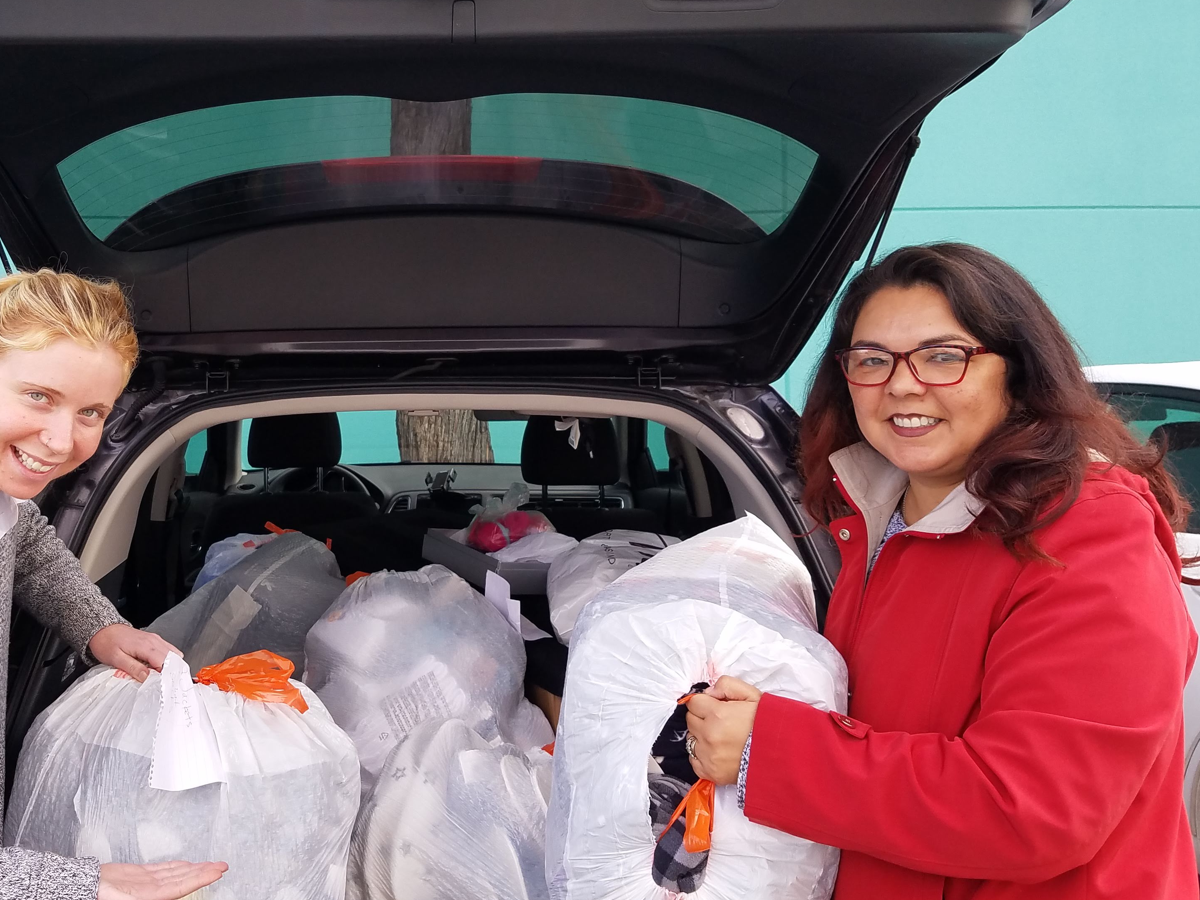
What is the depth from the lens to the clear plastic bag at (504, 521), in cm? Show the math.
Opposite edges: (465, 538), (528, 495)
Physical size parallel to the image plane ≈ 15.6 cm
Apparent size = √((528 − 465)² + (538 − 495)²) = 76 px
Focal length ≈ 1260 px
Distance from the camera = focal length × physical size / apparent size = 1260 × 15.6 / 76 = 258.6 cm
